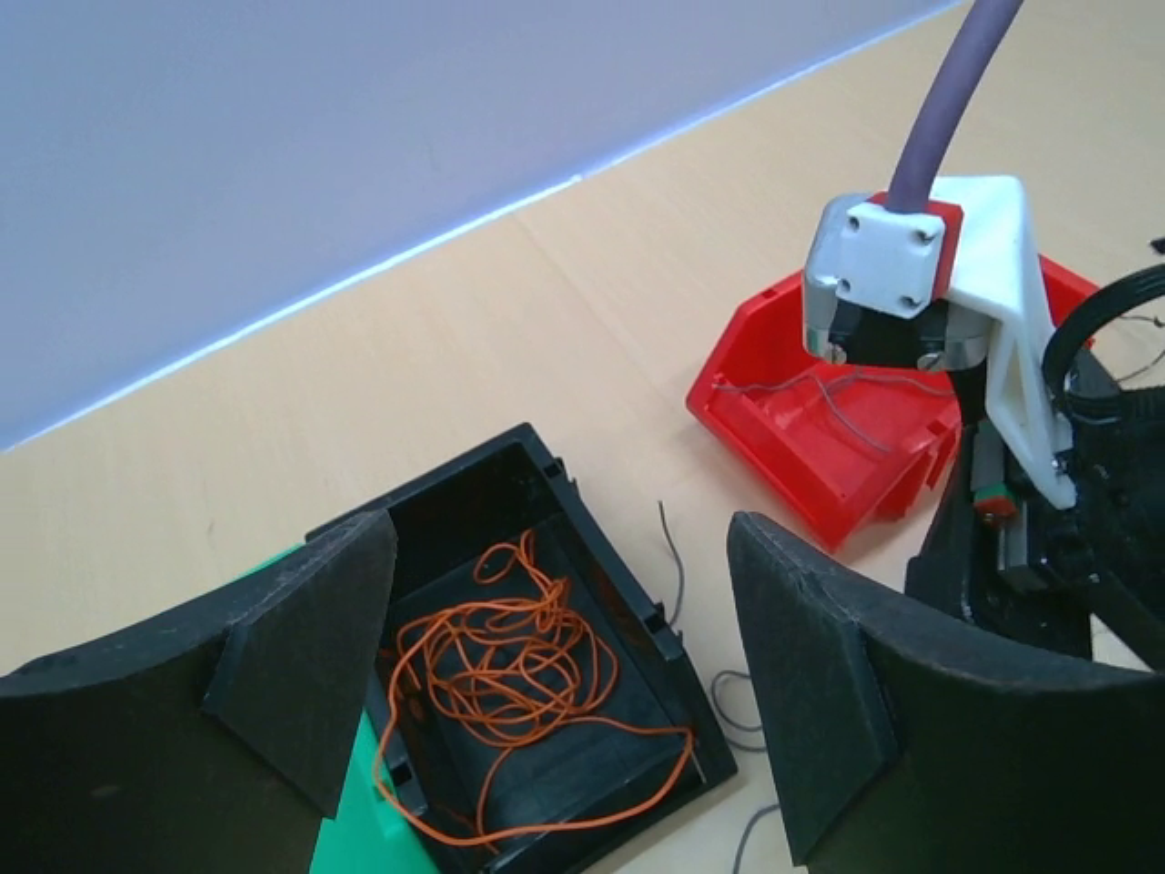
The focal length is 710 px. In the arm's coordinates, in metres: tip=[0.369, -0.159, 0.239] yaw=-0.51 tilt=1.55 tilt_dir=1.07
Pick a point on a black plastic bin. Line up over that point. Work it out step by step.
Black plastic bin: pixel (506, 487)
Going straight down, the gripper lands at: (652, 775)
Error right in the image ≈ -0.062 m
Error up in the image ≈ 0.126 m
Image right, in the arm's axes = (cos(yaw), sin(yaw)) = (cos(-0.51), sin(-0.51)) = (0.873, -0.488)
Image up, in the arm's axes = (-sin(yaw), cos(yaw)) = (0.488, 0.873)
Move = error right × image right + error up × image up = -0.062 × (0.873, -0.488) + 0.126 × (0.488, 0.873) = (0.007, 0.140) m
Target = tip + move = (0.369, -0.159) + (0.007, 0.140) = (0.376, -0.019) m
Distance to move = √(0.007² + 0.140²) = 0.140 m
Lined up before the move (within 0.02 m)? 0.140 ≥ 0.02, so no
